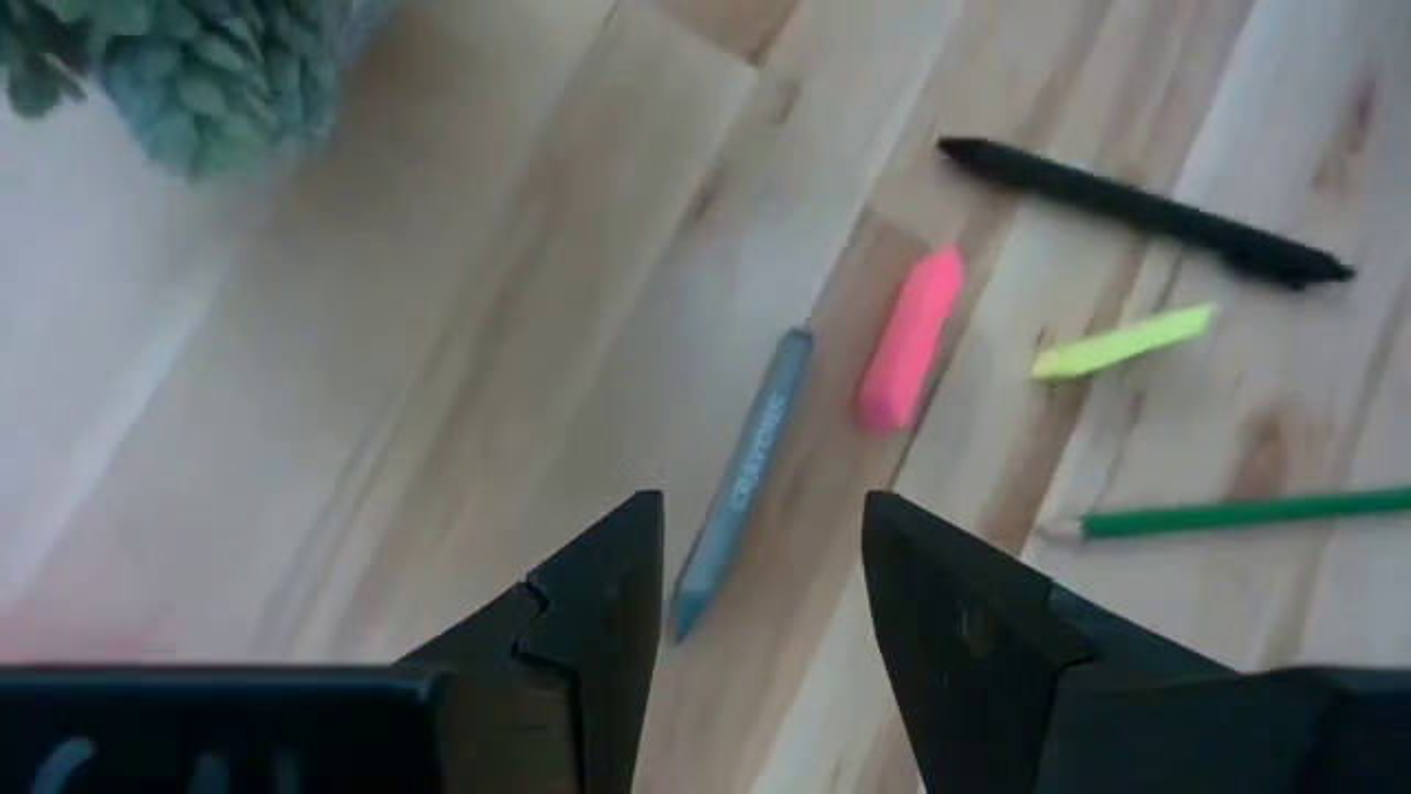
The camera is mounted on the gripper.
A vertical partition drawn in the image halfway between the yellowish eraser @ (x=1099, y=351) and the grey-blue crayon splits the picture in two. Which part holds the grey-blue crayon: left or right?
Left
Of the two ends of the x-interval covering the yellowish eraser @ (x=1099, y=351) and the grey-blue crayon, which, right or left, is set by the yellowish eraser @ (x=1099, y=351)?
Right
